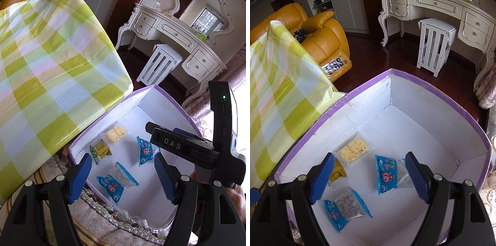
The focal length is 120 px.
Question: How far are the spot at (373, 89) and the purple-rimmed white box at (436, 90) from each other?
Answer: About 11.3 cm apart.

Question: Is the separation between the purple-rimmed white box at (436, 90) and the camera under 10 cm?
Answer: No

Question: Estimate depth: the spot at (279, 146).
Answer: Somewhere near 13.2 cm.

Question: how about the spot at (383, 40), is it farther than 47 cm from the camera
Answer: Yes

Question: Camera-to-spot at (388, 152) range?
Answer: The spot at (388, 152) sits about 24.5 cm away.

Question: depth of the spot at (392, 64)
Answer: 105.4 cm or so.

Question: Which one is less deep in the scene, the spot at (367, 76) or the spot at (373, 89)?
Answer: The spot at (373, 89), by the look of it.

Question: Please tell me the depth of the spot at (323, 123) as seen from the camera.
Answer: About 17.7 cm from the camera.

